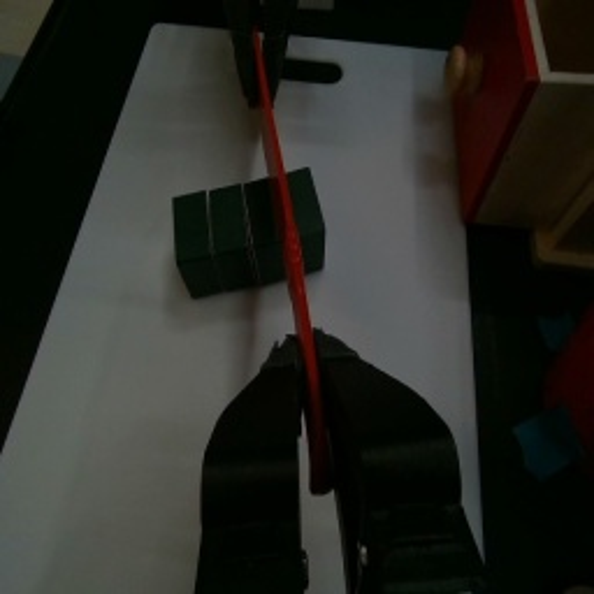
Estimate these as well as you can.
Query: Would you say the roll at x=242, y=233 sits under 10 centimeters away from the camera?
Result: nope
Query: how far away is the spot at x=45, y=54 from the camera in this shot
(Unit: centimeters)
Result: ~32.7 centimeters
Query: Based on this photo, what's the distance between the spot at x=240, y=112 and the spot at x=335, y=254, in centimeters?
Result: ~12.7 centimeters
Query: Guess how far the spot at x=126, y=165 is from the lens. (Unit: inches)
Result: ~11.1 inches
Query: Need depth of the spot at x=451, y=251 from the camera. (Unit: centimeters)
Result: ~24.9 centimeters
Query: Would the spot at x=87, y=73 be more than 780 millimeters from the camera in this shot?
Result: nope
